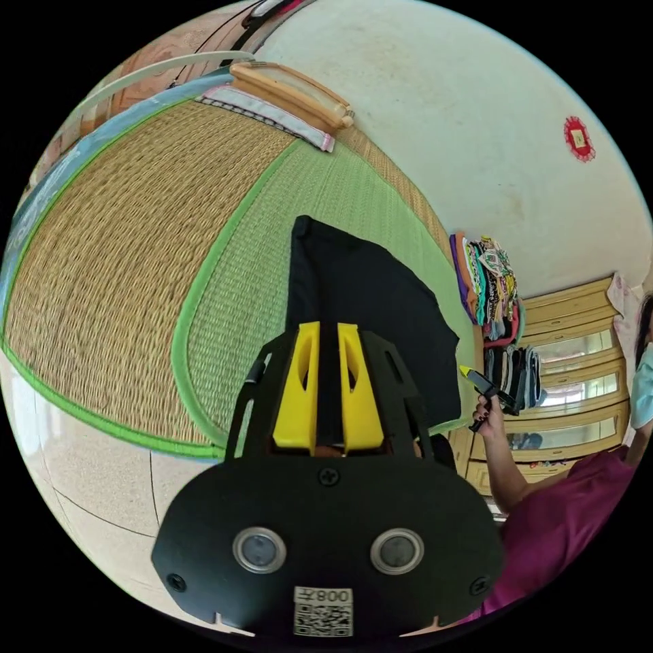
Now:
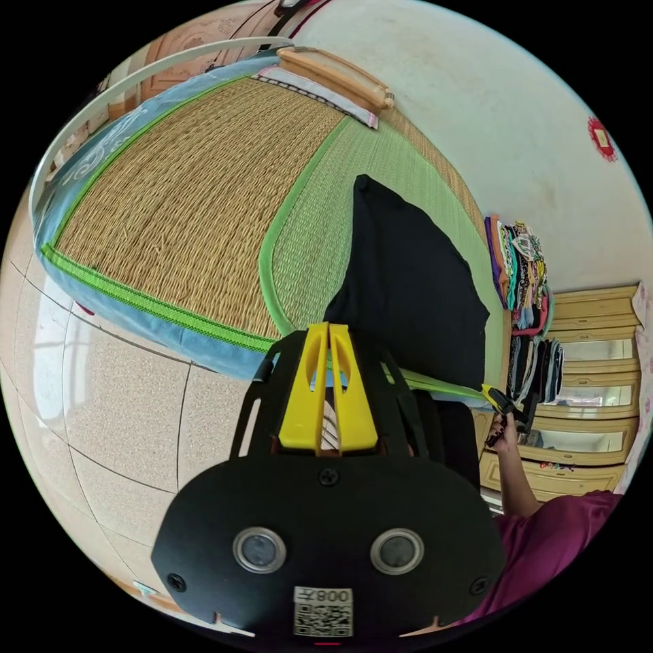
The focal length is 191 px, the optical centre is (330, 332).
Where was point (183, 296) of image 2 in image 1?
[104, 405]
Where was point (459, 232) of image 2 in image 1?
[423, 260]
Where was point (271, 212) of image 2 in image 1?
[185, 286]
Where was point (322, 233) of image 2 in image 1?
[249, 304]
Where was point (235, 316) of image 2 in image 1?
[158, 424]
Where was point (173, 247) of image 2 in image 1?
[86, 348]
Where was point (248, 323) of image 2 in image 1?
[172, 430]
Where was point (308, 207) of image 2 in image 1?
[231, 271]
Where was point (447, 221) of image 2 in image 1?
[409, 250]
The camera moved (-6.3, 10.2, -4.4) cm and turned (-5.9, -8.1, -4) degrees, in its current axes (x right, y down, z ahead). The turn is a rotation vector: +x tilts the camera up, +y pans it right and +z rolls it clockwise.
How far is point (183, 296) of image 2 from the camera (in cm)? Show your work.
Same point in image 1: (104, 405)
Lens distortion: too large to triangulate
Depth by eye ≈ 20.5 cm
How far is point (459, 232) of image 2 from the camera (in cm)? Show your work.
Same point in image 1: (423, 260)
Lens distortion: too large to triangulate
Depth by eye ≈ 70.0 cm
